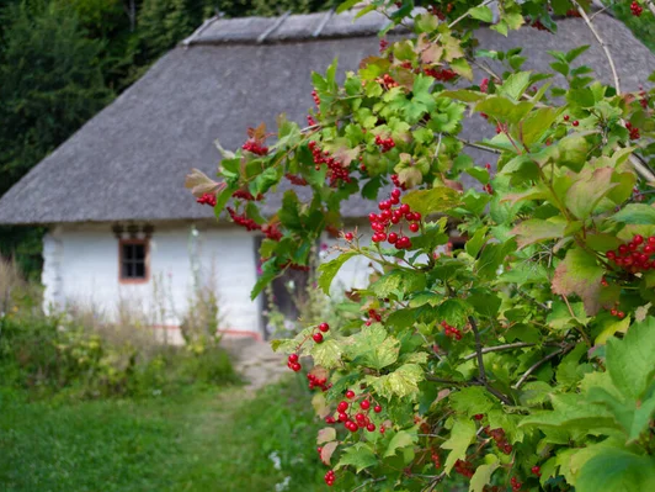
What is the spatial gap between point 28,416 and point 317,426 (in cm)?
259

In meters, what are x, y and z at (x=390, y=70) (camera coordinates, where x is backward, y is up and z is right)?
(-2.12, 0.52, 0.19)

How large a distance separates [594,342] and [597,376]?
1.58 feet

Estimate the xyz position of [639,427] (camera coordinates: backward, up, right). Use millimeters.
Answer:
(-734, -188, 324)

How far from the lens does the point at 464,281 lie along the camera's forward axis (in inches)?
52.8

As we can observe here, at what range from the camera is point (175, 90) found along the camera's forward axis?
11.8 m

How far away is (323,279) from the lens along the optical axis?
52.7 inches

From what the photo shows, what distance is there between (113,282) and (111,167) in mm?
1729

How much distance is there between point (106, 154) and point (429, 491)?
1020 centimetres

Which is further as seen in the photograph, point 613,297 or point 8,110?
point 8,110

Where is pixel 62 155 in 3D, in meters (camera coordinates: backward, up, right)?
(-11.19, 1.41, -4.17)

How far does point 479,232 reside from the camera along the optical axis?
1354mm

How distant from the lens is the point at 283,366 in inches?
318

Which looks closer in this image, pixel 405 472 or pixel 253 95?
pixel 405 472

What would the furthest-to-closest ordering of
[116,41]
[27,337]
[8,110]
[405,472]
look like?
[116,41] > [8,110] > [27,337] > [405,472]

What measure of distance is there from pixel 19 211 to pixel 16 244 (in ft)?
11.6

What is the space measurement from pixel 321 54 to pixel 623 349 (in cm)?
1122

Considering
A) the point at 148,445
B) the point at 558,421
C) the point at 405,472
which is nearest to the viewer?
the point at 558,421

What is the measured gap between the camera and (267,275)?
2.15 meters

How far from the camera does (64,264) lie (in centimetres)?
1087

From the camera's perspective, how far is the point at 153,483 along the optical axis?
479cm

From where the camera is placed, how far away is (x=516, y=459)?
1.45 meters
